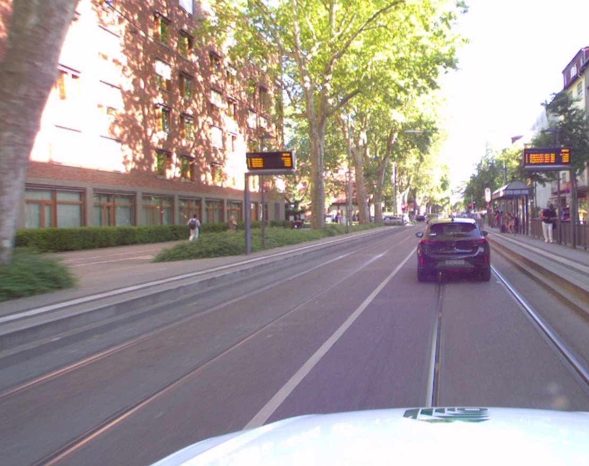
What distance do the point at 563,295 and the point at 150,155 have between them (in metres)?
32.6

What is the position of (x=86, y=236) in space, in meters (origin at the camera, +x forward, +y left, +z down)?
(28.07, 9.15, 0.07)

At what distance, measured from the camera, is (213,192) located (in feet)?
150

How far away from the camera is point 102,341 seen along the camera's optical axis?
7638 millimetres

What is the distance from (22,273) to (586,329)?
9045mm

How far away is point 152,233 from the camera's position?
3346cm

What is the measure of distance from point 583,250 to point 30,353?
13837 mm

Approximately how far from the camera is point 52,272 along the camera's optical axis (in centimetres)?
1078

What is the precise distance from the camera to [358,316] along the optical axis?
791 cm

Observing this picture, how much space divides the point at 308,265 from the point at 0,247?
8.75 m

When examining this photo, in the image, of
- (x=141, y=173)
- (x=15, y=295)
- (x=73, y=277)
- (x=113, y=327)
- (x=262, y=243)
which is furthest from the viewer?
(x=141, y=173)

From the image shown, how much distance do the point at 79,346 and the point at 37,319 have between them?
0.77m

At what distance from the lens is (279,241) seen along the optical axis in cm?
2379

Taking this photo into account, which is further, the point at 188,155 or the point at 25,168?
the point at 188,155

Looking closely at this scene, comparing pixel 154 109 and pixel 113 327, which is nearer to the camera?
pixel 113 327

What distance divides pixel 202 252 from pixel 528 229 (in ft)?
57.1

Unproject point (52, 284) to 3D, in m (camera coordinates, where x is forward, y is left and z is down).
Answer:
(10.68, 3.98, 0.87)

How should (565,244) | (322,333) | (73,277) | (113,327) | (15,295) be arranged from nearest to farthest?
(322,333), (113,327), (15,295), (73,277), (565,244)

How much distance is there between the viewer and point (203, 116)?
44.2 m

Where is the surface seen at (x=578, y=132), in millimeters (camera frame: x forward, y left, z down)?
(33533, -20636, -7275)

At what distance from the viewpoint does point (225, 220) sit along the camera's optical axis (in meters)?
47.9

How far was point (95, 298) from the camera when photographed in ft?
31.4
